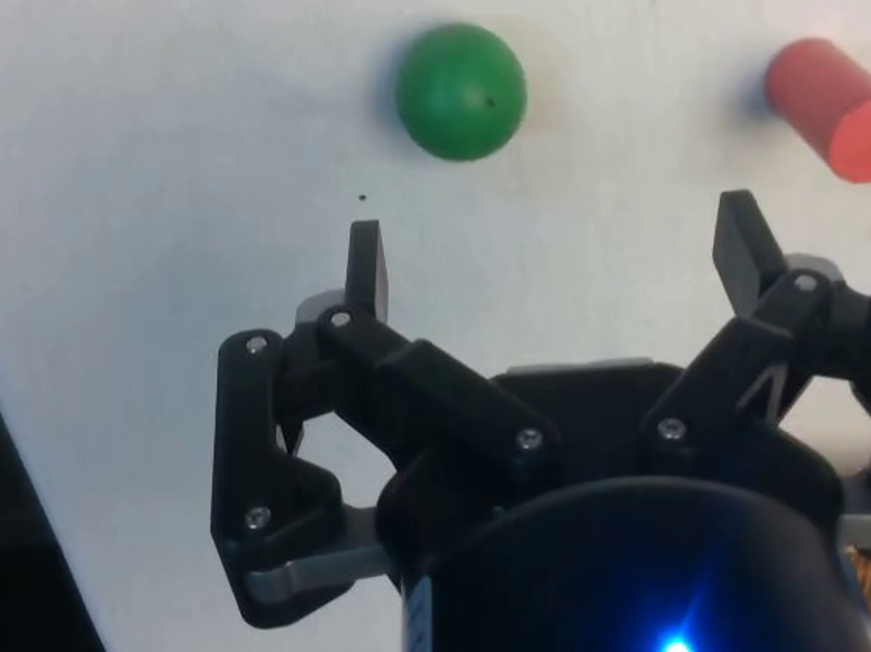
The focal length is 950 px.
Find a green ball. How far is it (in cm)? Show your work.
Pixel: (461, 91)
Edge pixels: (412, 44), (508, 140)
Span in the image = √((508 − 412)² + (140 − 44)²) = 136 px
Real span ≈ 4.4 cm
Depth = focal length × real span ÷ span in the image = 950 × 4.4 ÷ 136 = 30.7 cm
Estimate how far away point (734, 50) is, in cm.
33.6
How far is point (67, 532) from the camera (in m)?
0.465
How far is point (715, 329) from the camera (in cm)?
40.5
